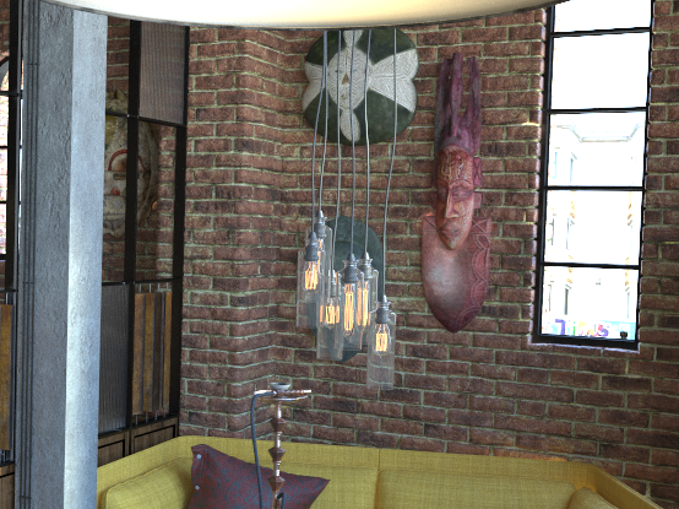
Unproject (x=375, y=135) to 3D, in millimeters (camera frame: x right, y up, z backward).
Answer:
(146, 502, -4639)

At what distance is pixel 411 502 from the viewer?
168 inches

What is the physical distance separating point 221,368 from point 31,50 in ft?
5.44

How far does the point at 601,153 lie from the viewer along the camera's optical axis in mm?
4506

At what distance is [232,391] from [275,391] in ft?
5.23

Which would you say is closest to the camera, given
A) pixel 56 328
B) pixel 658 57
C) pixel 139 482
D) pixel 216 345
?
pixel 56 328

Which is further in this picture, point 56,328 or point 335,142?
point 335,142

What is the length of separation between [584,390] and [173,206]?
1860 mm

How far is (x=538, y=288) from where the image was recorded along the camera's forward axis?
14.9 feet

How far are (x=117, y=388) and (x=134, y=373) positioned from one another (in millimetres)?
143

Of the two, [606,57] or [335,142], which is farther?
[335,142]

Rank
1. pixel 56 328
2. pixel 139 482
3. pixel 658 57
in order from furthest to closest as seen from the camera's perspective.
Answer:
pixel 658 57, pixel 139 482, pixel 56 328

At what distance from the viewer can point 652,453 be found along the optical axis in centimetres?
432

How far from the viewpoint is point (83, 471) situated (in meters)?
3.63

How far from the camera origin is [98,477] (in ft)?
12.7

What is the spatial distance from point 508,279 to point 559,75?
85cm

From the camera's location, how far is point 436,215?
4531 mm

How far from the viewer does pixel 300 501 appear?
4167mm

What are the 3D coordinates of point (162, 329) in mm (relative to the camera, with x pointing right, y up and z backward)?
(-747, -316, -4510)

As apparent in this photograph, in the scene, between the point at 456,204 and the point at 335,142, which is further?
the point at 335,142

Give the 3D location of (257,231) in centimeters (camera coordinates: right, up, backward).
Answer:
(-36, 10, -471)

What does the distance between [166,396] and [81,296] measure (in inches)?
44.6

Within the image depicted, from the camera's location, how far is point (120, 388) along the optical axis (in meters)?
4.26
